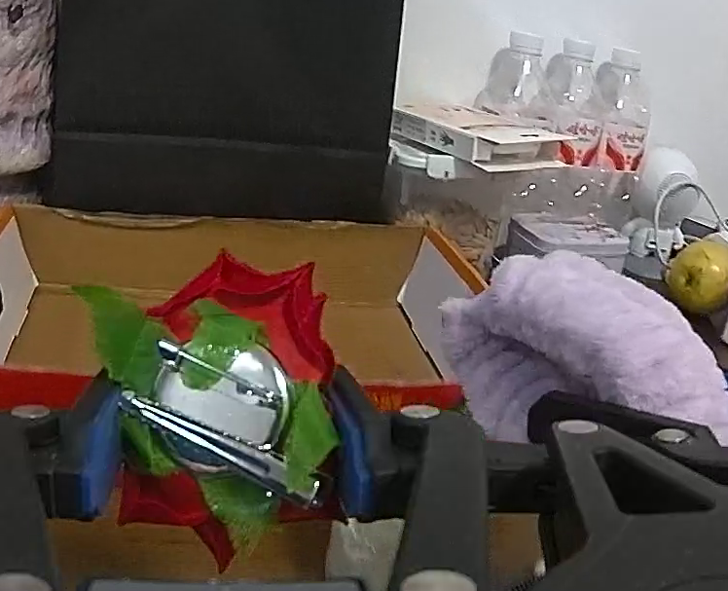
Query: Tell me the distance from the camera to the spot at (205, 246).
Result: Around 0.530m.
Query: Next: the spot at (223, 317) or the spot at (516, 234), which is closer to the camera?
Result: The spot at (223, 317), I think.
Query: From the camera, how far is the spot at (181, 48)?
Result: That's 0.483m.
